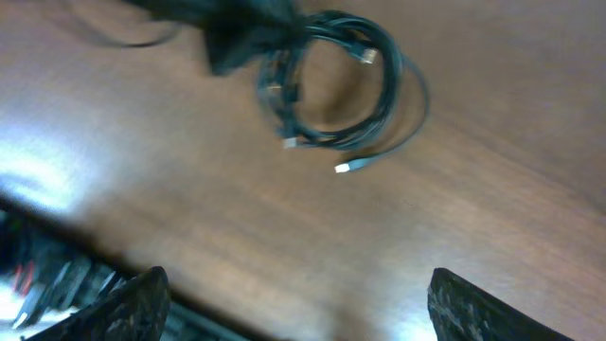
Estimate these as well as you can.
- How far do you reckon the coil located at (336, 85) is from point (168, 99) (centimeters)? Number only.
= 21.8
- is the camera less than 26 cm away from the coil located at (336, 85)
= No
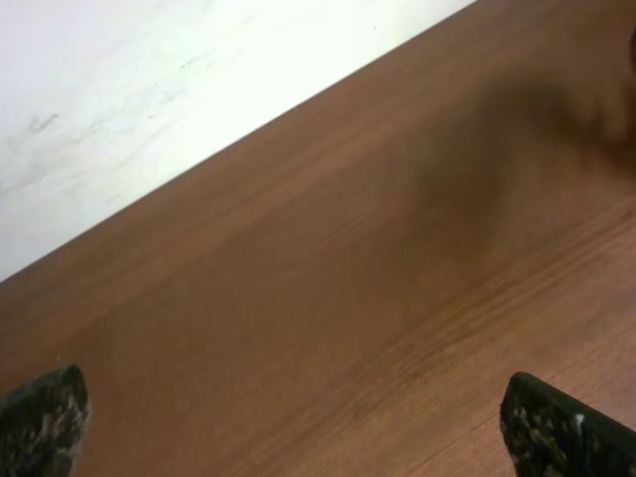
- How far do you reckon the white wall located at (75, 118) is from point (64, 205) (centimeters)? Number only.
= 13.5
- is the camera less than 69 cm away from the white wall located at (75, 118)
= Yes
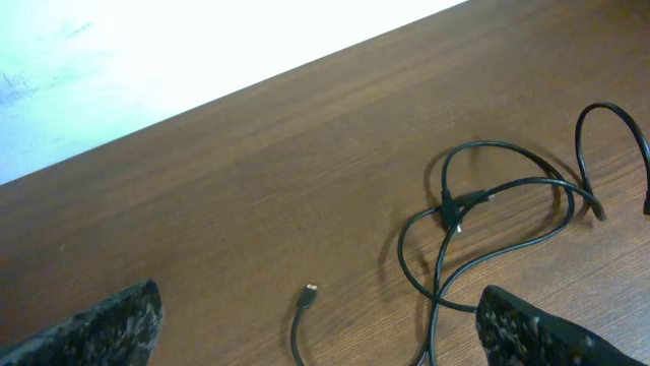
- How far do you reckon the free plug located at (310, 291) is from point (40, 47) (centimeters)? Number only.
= 45.0
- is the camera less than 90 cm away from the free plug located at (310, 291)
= Yes
